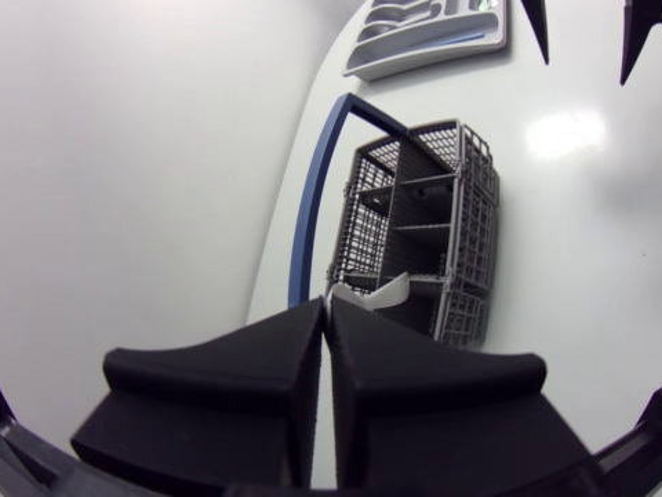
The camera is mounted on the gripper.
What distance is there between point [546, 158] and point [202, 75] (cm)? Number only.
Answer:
73
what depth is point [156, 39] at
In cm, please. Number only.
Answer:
53
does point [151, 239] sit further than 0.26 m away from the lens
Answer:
Yep
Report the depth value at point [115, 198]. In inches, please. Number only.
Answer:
21
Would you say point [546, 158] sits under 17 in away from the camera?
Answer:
Yep
